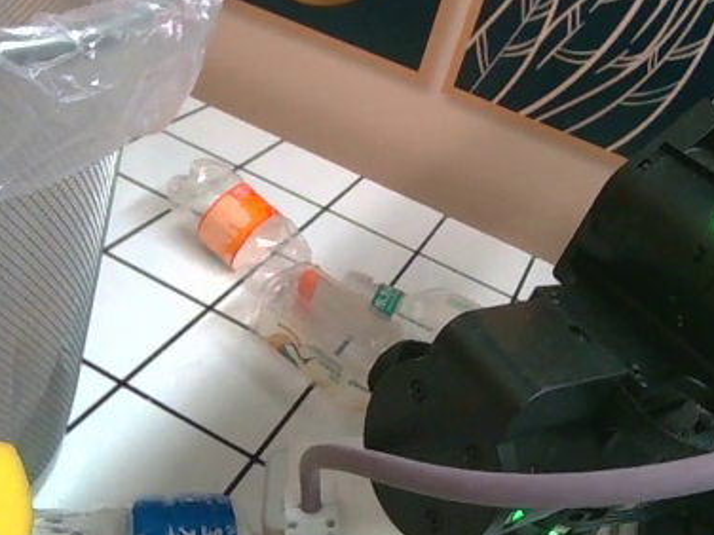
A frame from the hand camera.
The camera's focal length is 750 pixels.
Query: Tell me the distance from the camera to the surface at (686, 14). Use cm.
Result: About 67.5 centimeters.
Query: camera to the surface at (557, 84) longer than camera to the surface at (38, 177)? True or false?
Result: True.
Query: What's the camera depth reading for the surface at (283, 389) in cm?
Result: About 52.7 centimeters.
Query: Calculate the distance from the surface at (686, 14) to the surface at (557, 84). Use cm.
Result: About 13.8 centimeters.
